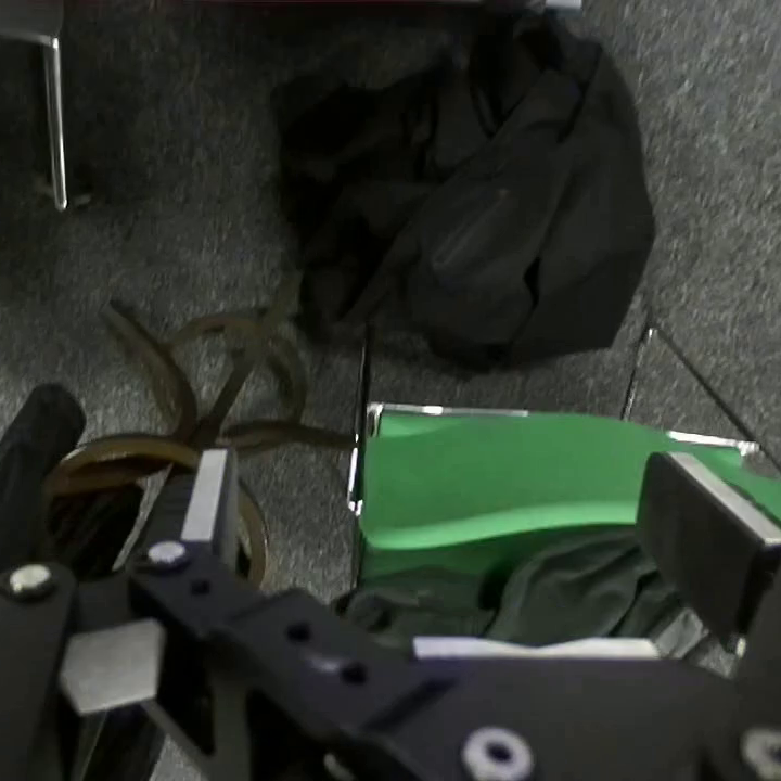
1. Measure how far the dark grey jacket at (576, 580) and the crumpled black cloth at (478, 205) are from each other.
about 53.7 centimetres
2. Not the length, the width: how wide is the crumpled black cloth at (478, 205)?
about 53.7 centimetres
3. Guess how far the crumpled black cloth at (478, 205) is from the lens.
about 105.6 centimetres
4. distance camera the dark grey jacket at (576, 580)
about 100.4 centimetres
